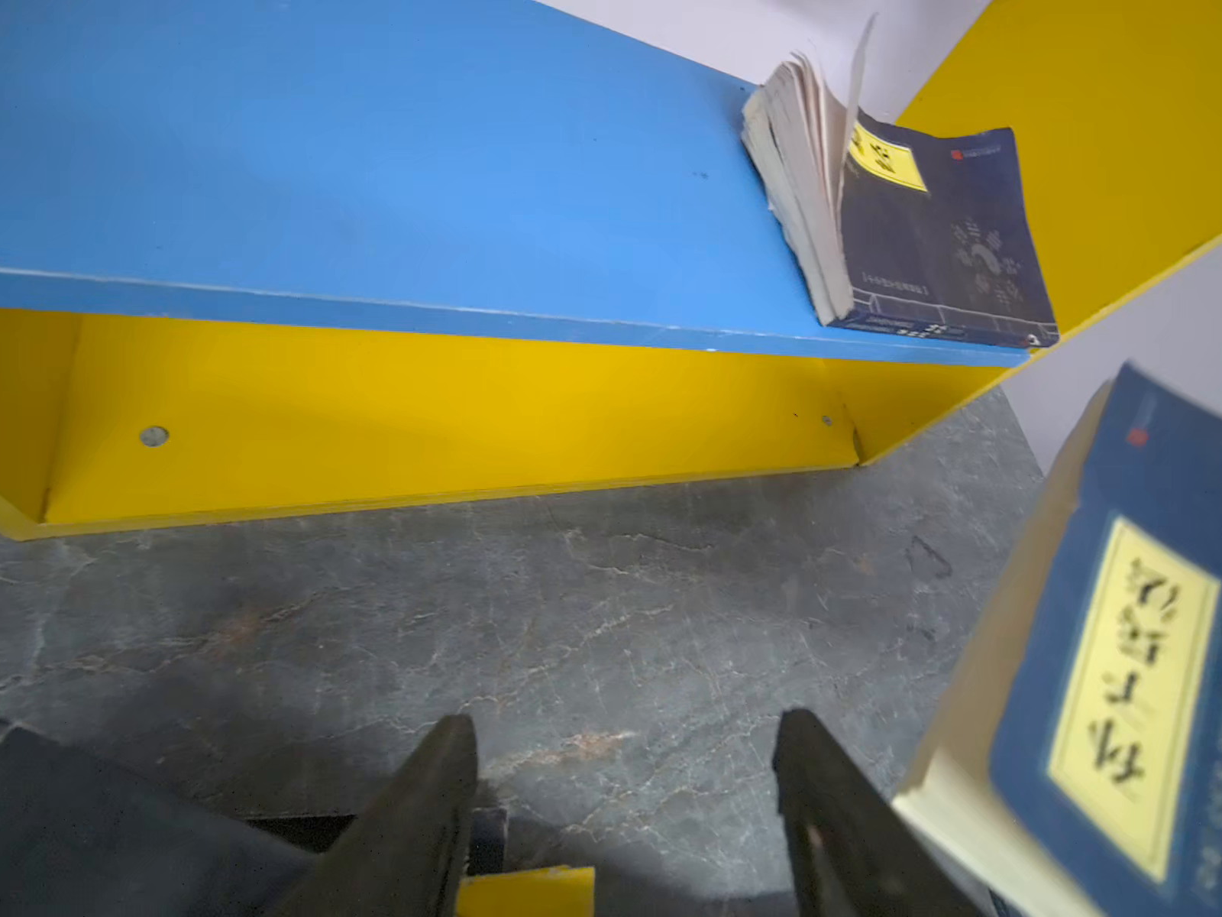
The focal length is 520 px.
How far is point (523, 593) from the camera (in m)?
0.28
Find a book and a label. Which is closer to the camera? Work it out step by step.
Book: pixel (901, 208), depth ≈ 27.6 cm
Label: pixel (1120, 746), depth ≈ 11.7 cm
Depths: 11.7 < 27.6
Closer: label
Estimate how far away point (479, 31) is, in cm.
23.4
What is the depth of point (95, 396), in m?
0.23
